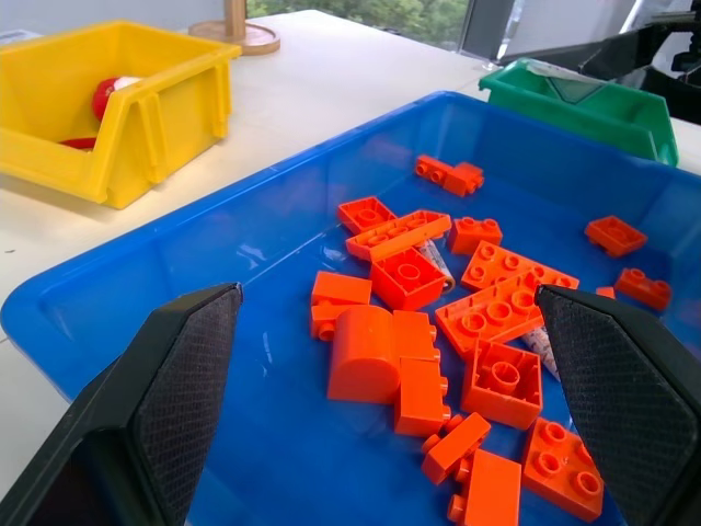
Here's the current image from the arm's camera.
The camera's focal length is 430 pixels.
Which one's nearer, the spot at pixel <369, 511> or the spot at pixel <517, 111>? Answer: the spot at pixel <369, 511>
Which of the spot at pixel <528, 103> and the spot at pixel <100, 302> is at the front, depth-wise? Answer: the spot at pixel <100, 302>
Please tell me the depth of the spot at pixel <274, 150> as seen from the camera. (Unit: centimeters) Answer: 36.9 cm
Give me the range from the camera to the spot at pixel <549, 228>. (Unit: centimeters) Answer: 32.2 cm
